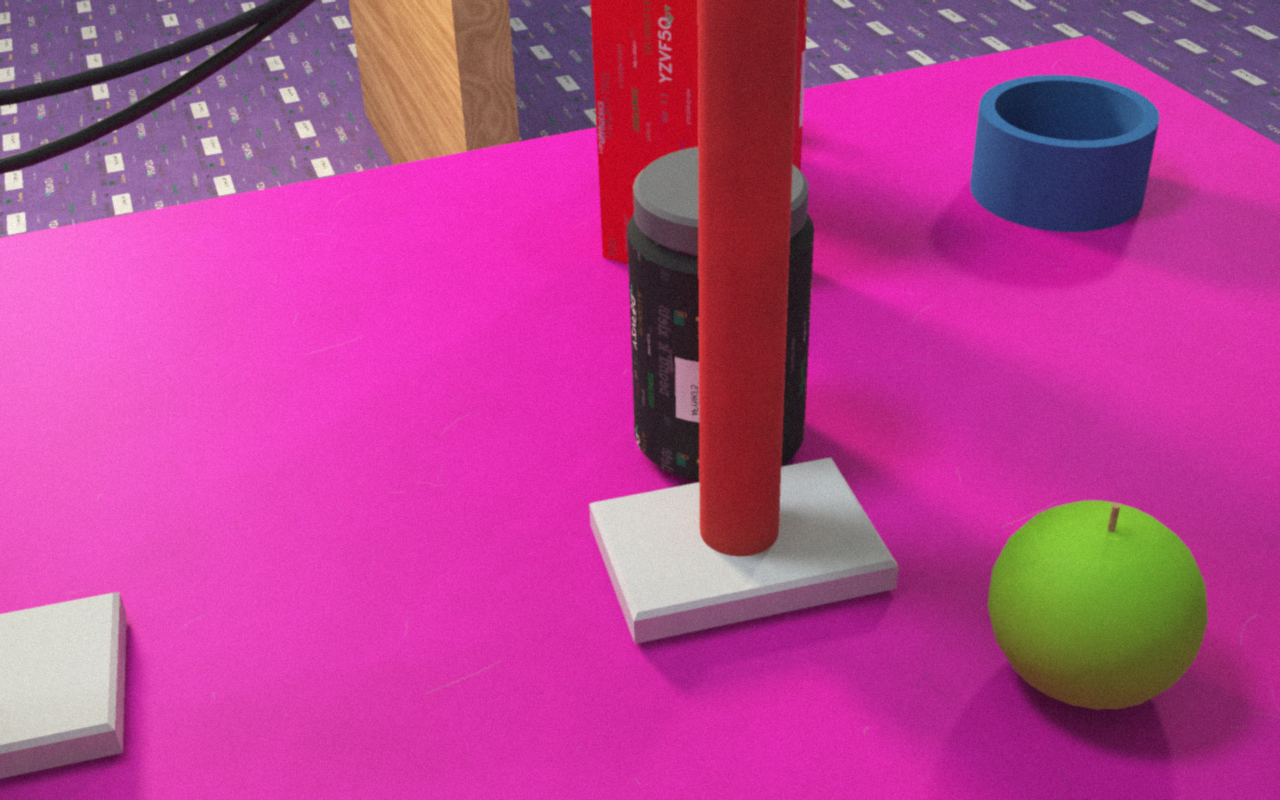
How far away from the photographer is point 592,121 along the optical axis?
247.3cm

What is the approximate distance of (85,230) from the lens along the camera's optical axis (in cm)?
78.9

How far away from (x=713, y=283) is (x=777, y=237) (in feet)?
0.086

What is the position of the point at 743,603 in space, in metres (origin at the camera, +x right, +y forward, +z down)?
(0.037, 0.524, 0.073)

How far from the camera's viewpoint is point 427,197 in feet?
2.658

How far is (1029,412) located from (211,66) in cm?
38.0

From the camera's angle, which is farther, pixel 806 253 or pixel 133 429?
pixel 133 429

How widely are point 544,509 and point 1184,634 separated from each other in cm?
24.7

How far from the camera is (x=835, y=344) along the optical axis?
67.9 cm

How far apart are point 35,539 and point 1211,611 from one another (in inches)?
17.72

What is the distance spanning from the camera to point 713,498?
1.729 ft

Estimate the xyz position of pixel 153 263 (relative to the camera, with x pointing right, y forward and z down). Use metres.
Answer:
(-0.252, 0.758, -0.071)

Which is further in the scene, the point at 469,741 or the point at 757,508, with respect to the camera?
the point at 757,508

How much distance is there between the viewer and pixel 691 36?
2.147 ft

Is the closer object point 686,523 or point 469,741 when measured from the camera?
point 469,741

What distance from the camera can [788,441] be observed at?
59.2 centimetres

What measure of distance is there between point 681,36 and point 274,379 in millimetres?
242

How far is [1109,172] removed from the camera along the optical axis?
74.1 centimetres

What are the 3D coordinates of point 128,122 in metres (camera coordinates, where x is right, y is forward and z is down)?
(-0.141, 0.402, -0.076)

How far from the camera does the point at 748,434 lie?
0.505m

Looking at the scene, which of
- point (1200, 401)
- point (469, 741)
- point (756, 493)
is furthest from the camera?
point (1200, 401)

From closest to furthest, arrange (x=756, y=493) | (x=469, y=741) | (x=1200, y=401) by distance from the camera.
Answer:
(x=469, y=741)
(x=756, y=493)
(x=1200, y=401)

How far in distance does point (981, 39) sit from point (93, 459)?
7.801 feet
